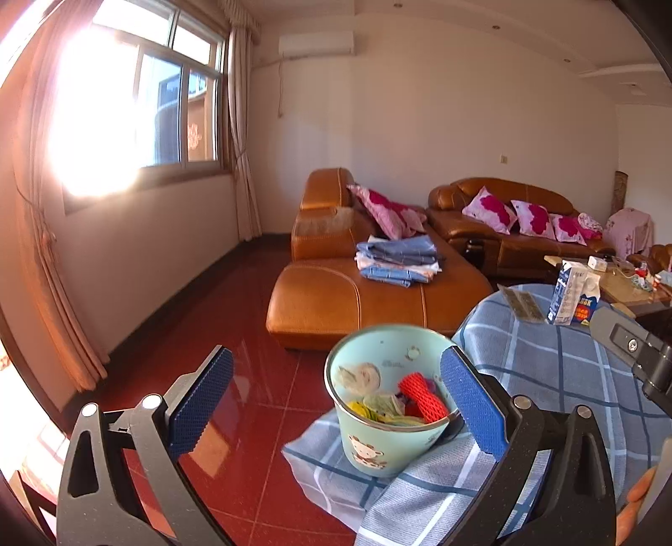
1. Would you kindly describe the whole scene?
A bright room with a glossy red floor has brown leather seating with patterned cushions and a sunlit window with curtains. In the foreground, two gripper jaws are on either side of a pale bucket-like container holding colourful items, beside a blue checked cloth. An air conditioner is mounted high on the far wall.
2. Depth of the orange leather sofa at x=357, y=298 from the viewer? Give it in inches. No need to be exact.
40 inches
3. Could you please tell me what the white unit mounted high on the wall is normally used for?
It is normally used to cool or heat the air in a room.
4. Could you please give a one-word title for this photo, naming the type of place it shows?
Lounge
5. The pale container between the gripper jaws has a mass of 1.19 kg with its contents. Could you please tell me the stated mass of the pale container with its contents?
1.19 kg
